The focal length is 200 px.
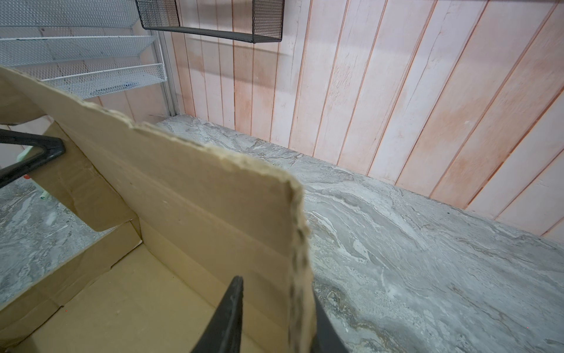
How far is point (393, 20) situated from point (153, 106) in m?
0.732

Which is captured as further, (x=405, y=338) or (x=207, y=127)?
(x=207, y=127)

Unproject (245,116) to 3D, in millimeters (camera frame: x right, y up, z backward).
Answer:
(-72, 167, -623)

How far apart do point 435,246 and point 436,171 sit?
6.37 inches

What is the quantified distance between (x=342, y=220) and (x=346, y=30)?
1.181 feet

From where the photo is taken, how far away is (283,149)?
22.60 inches

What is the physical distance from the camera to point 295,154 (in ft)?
1.834

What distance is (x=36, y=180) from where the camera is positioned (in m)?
0.195

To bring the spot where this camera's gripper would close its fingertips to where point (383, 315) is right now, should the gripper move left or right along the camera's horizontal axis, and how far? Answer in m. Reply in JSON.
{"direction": "right", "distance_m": 0.156}

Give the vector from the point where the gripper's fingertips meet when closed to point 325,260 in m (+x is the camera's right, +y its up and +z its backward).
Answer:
(0.093, -0.082, -0.225)

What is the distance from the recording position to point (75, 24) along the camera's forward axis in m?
0.471

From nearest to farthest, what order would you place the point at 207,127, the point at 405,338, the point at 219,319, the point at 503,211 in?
the point at 219,319
the point at 405,338
the point at 503,211
the point at 207,127

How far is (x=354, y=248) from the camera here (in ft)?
1.111

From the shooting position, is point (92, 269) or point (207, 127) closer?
point (92, 269)

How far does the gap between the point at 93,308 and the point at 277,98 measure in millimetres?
516

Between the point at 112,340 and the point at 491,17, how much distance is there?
65.5 cm

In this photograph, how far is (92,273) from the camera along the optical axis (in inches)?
10.02

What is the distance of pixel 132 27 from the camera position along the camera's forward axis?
1.860 ft

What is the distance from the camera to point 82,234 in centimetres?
33.4

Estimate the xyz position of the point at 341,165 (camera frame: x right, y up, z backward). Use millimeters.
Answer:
(197, 18, -529)

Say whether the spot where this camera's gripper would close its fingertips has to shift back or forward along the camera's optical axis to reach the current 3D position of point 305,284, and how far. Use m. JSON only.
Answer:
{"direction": "back", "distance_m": 0.030}

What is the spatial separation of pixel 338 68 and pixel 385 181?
276 mm

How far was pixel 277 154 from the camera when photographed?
55.5cm

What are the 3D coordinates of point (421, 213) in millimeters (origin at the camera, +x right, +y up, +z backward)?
(319, -78, -408)

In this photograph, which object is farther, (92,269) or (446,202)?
(446,202)

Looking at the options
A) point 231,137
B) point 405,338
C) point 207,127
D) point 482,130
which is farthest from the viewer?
point 207,127

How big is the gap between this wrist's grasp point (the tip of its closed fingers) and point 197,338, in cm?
19.3
